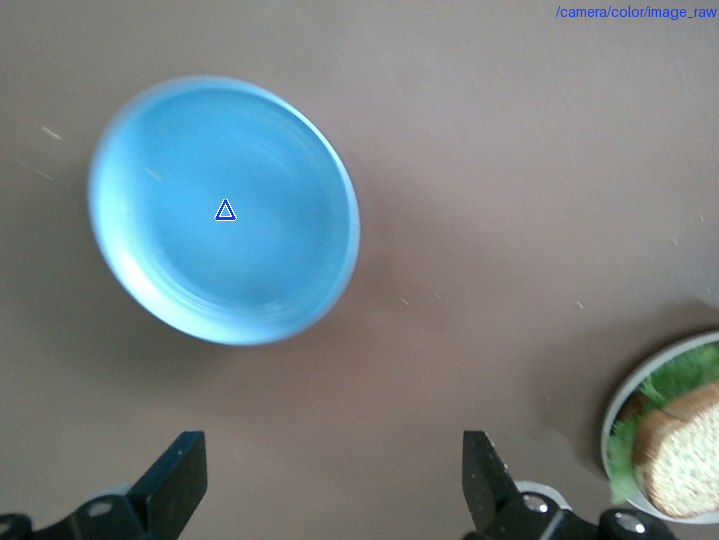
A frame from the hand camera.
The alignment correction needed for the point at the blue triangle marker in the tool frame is 4 in left and 4 in up.
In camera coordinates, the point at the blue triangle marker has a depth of 13 in.
